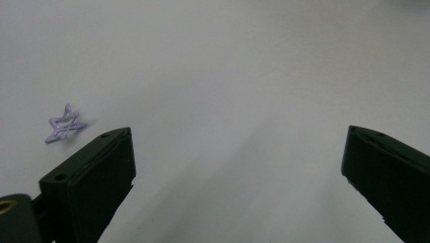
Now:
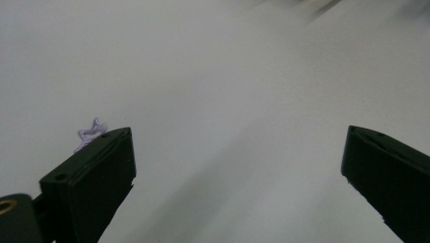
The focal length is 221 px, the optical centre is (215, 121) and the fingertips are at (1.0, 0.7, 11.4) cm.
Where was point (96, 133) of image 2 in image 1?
[69, 120]
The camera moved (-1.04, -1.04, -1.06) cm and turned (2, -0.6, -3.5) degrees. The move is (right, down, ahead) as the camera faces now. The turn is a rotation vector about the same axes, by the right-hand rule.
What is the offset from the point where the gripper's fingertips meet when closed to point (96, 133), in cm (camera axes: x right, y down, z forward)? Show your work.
Same point in image 1: (69, 120)
Lens distortion: small
Corrected for the turn = (69, 120) rotated by (-2, 0.6, 3.5) degrees = (72, 119)
Parallax in x = 72 − 96 = -24 px
Pixels from centre = 72 − 215 = -143 px
Depth = (focal length × move right − pixels from centre × move ahead) / parallax = (221 × (-1.04) − (-143) × (-1.06)) / (-24) = (-229.84 − 151.58) / (-24) = -381.42 / (-24) = 15.9 cm
Right of the camera = (x − centre x) × depth / focal length = (96 − 215) × 15.9 / 221 = -8.6 cm
Down from the camera = (y − centre y) × depth / focal length = (133 − 121) × 15.9 / 221 = 0.9 cm
Offset = (right, down, depth) − fingertips = (-8.6, 0.9, 15.9) − (1.0, 0.7, 11.4) = (-9.6, 0.2, 4.5) cm
Between the fingers? no
